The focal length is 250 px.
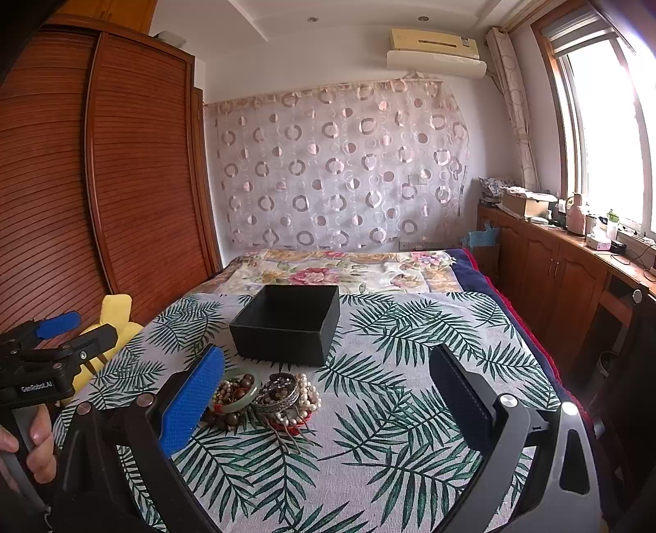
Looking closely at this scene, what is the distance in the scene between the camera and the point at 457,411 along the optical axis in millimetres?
74

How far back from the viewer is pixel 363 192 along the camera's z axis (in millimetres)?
2044

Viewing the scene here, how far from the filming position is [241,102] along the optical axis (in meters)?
1.816

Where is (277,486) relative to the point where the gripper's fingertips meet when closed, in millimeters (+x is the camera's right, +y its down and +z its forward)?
(-45, 148, 32)

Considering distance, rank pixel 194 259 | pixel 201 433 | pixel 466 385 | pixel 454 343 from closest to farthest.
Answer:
pixel 466 385 → pixel 201 433 → pixel 454 343 → pixel 194 259

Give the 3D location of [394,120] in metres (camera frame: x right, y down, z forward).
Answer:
(0.560, -1.293, 1.747)

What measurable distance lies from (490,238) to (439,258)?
2.097ft

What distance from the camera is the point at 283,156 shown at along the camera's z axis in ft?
6.544

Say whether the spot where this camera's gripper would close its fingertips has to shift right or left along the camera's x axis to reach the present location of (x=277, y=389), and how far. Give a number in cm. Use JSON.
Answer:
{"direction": "left", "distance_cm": 5.5}

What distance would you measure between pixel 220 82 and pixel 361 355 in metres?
2.674

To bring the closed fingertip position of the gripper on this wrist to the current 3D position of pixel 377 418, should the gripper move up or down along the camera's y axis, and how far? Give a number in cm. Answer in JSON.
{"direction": "down", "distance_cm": 11.0}

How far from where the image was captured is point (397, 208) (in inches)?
80.95

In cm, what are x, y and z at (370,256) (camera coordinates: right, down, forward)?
(26.0, -11.8, 149.3)

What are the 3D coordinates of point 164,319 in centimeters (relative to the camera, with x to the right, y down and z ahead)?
(-34.0, 8.9, 44.4)

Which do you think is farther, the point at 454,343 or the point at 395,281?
the point at 395,281

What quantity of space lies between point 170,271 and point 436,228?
202.1 centimetres

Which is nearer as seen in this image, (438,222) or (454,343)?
(454,343)

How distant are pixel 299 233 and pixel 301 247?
0.136 m

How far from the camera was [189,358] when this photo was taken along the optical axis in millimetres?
334

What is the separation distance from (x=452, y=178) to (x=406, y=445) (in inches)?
85.59

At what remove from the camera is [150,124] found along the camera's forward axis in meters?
0.810

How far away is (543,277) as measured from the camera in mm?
1055

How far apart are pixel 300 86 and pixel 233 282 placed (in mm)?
1793

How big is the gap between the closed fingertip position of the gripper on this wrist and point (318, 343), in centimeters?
16.8

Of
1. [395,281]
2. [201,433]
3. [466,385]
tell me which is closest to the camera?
[466,385]

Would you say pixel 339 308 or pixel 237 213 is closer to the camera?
pixel 339 308

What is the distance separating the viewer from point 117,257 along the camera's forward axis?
0.744m
